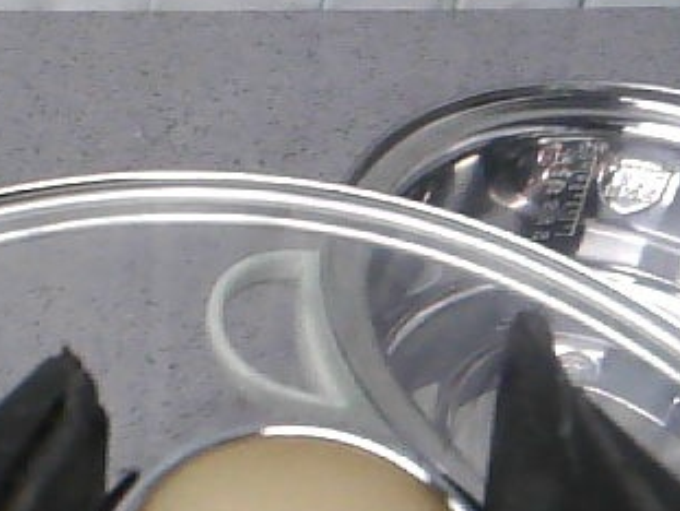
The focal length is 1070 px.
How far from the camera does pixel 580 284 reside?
0.198 metres

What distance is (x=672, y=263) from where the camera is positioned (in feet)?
1.514

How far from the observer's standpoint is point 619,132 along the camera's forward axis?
435mm

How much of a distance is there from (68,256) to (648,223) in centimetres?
26.8

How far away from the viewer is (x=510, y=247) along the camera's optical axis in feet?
0.674

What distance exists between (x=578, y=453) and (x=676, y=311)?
0.384m

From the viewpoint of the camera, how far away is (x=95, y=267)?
20.21 inches

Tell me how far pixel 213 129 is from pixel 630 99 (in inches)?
10.23

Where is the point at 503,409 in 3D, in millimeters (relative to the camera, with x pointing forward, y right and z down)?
(125, 19, 18)

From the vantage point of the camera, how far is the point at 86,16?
2.253 feet

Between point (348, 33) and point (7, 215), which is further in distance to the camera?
point (348, 33)

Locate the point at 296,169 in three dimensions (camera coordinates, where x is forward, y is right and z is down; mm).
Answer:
(590, -24, -48)

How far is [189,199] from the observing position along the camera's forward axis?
0.205 m

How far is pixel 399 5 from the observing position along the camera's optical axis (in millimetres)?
726

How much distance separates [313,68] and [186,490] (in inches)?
22.75

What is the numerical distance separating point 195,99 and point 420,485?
54.4 cm

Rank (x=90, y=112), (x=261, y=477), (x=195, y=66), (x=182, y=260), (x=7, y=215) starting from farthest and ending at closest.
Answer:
(x=195, y=66) > (x=90, y=112) > (x=182, y=260) > (x=7, y=215) > (x=261, y=477)

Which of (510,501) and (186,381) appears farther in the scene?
(186,381)

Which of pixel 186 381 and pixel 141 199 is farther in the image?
pixel 186 381

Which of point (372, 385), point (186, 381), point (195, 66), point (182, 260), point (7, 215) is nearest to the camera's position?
point (7, 215)

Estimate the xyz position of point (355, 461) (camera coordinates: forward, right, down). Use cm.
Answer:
(10.9, 0.2, 2.1)

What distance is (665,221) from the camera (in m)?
0.455

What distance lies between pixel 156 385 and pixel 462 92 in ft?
0.959
